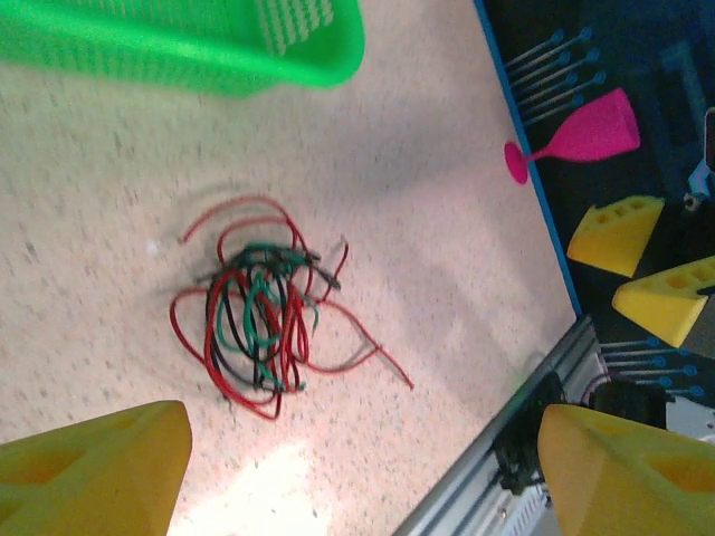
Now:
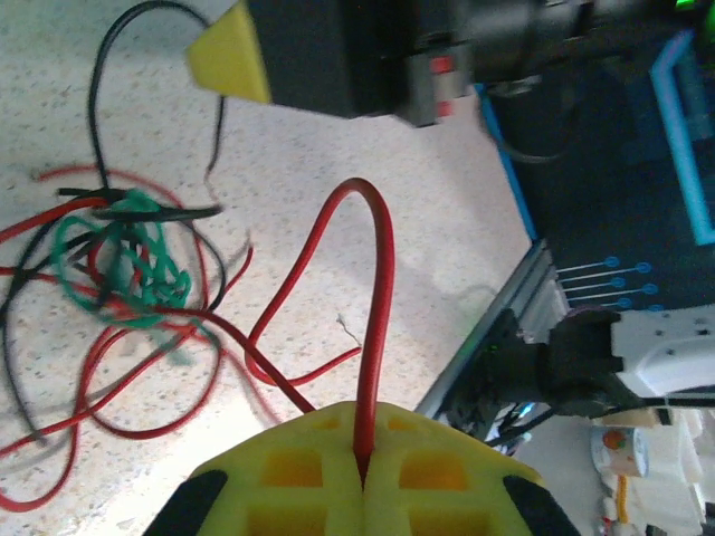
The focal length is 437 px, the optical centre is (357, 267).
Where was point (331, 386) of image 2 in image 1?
[410, 409]
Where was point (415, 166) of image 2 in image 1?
[481, 244]
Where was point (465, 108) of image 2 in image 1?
[524, 195]
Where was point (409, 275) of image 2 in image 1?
[472, 331]
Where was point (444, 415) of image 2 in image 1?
[493, 454]
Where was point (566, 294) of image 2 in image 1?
[608, 368]
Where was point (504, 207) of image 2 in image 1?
[553, 283]
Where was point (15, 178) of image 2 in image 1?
[242, 238]
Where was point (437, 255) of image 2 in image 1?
[495, 318]
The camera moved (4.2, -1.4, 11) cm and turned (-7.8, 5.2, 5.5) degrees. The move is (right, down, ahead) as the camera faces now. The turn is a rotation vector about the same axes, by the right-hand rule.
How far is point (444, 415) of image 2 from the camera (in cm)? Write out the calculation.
In image 1: (493, 454)
Lens distortion: small
Corrected for the turn = (493, 454) rotated by (7.8, -5.2, -5.5) degrees = (459, 373)
Shift in y = 373 - 415 = -42 px
Pixels from centre = 373 - 267 = 106 px
Depth = (focal length * move down - pixels from centre * move ahead) / shift = (437 * (-1.4) - 106 * 11) / (-42) = (-611.8 - 1166) / (-42) = -1777.8 / (-42) = 42.3 cm
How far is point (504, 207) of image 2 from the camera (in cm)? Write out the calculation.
In image 1: (553, 283)
Lens distortion: small
Corrected for the turn = (553, 283) rotated by (7.8, -5.2, -5.5) degrees = (506, 207)
Shift in x = 506 - 504 = 2 px, too small to triangulate
Depth: about 62.5 cm
